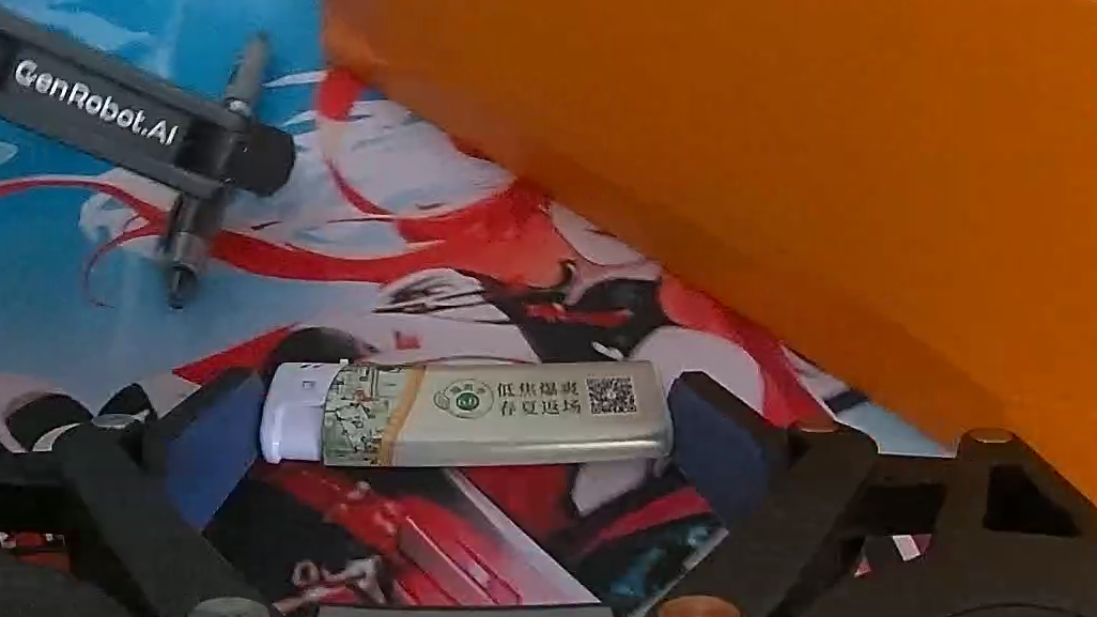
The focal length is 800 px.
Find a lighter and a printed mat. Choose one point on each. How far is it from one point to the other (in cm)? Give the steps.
Lighter: pixel (470, 413), depth ~ 13.9 cm
Printed mat: pixel (385, 234), depth ~ 20.8 cm
Offset in the image plane ~ 3.6 cm
Depth offset = 20.8 - 13.9 = 6.9 cm
Distance = sqrt(offset in the image plane**2 + depth offset**2) = sqrt(3.6**2 + 6.9**2) = 7.8 cm
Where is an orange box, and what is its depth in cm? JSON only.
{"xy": [813, 85], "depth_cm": 13.6}
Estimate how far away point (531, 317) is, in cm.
18.4
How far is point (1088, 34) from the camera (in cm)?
9.3
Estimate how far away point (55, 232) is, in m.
0.21
